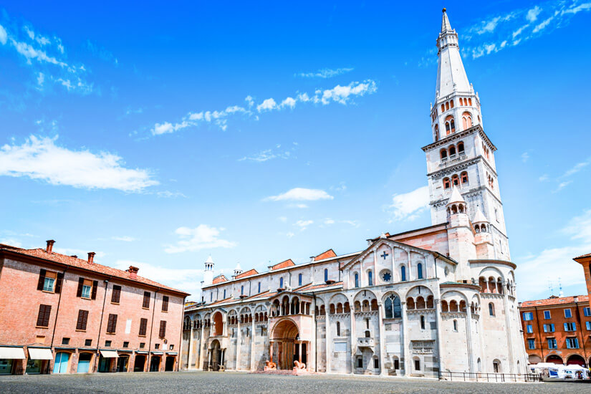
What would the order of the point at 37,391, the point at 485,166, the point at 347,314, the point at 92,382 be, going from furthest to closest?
the point at 485,166 → the point at 347,314 → the point at 92,382 → the point at 37,391

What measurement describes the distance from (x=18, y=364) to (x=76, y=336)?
213 inches

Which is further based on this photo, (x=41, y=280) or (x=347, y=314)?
(x=347, y=314)

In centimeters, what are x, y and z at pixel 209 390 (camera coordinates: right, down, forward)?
(-396, 889, 1820)

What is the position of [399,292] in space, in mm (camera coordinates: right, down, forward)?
(10179, 9372, 38750)

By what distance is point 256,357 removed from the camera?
161ft

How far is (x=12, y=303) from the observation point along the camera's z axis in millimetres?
32969

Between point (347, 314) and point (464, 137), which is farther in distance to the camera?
point (464, 137)

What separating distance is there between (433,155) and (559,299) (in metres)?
30.6

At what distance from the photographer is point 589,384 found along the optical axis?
30547 mm

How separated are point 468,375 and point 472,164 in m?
27.4

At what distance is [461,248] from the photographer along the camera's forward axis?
130ft

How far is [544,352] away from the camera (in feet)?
191

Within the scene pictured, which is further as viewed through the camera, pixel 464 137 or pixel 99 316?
pixel 464 137

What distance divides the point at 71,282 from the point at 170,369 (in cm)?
1640

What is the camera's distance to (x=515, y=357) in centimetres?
3600

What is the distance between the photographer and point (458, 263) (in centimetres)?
3938

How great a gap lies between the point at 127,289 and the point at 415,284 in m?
30.3

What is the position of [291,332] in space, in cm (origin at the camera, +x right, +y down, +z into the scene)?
(-43, 1624, 4731)

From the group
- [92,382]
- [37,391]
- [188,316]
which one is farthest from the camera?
[188,316]

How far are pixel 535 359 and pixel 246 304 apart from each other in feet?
146

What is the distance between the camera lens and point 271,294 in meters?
53.9

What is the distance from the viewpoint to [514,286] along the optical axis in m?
39.4
